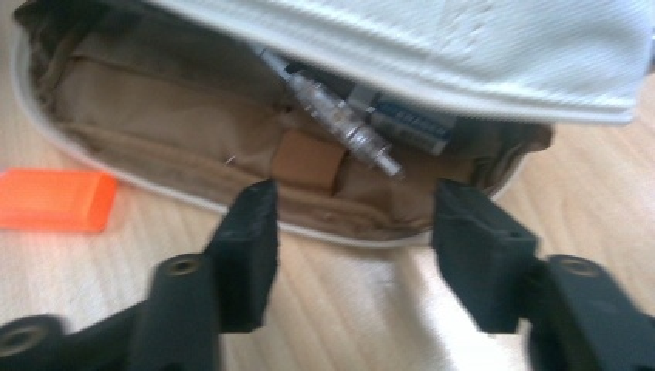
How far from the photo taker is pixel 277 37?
0.090 meters

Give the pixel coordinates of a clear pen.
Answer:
(340, 119)

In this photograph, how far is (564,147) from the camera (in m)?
0.148

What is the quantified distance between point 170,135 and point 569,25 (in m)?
0.147

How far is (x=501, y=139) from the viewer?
0.131 m

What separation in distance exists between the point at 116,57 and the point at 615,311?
0.202m

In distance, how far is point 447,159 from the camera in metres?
0.138

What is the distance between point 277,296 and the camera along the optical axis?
0.413 ft

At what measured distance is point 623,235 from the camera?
131mm

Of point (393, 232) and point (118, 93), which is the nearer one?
point (393, 232)

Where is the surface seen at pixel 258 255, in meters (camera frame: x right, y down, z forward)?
(-0.014, 0.015, 0.071)

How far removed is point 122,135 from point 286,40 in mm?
101

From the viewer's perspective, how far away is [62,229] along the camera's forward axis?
5.27 inches

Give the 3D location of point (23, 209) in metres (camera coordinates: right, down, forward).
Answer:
(-0.117, 0.009, 0.129)

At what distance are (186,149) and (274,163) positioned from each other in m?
0.042

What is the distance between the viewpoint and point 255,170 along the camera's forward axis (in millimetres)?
140

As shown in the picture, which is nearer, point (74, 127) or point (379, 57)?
point (379, 57)
